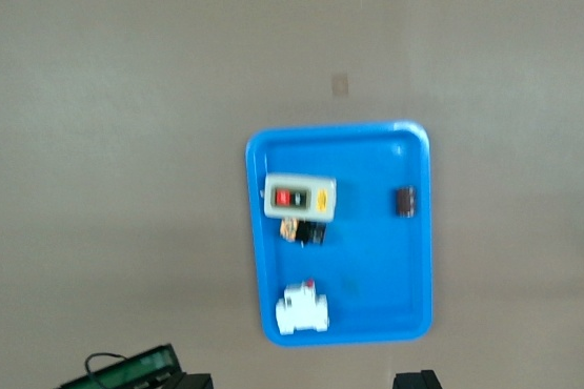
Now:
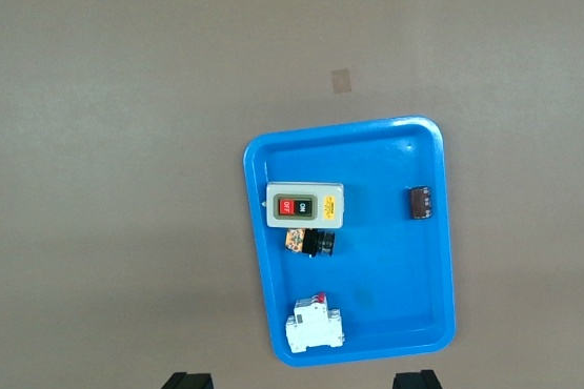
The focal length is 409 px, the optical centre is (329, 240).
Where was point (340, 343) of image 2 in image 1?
[325, 326]
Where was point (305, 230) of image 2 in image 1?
[299, 221]
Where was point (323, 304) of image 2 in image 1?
[311, 289]
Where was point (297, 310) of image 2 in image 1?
[287, 294]
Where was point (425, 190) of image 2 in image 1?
[411, 190]
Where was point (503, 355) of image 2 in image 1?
[475, 347]
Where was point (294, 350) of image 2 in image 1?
[282, 331]
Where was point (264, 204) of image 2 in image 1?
[262, 194]
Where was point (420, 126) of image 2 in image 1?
[410, 131]
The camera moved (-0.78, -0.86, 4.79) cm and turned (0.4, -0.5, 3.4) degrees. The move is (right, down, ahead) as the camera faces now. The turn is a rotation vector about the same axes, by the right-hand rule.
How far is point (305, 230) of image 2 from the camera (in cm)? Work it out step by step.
Same point in image 1: (299, 221)
Lens distortion: small
Without the rotation = (299, 221) rotated by (-0.4, 0.5, -3.4) degrees = (302, 226)
Disparity in y = 226 - 230 = -4 px, too small to triangulate
Estimated depth ≈ 55.6 cm
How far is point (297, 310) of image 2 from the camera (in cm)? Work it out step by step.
Same point in image 1: (287, 294)
Lens distortion: small
Without the rotation = (287, 294) rotated by (-0.4, 0.5, -3.4) degrees = (294, 299)
Disparity in y = 299 - 310 = -11 px
Pixels from centre = 299 - 240 = 59 px
Depth = (focal length · move down - pixels from centre · move ahead) / disparity = (409 · (-0.86) - 59 · 4.79) / (-11) = (-351.74 - 282.61) / (-11) = -634.35 / (-11) = 57.7 cm
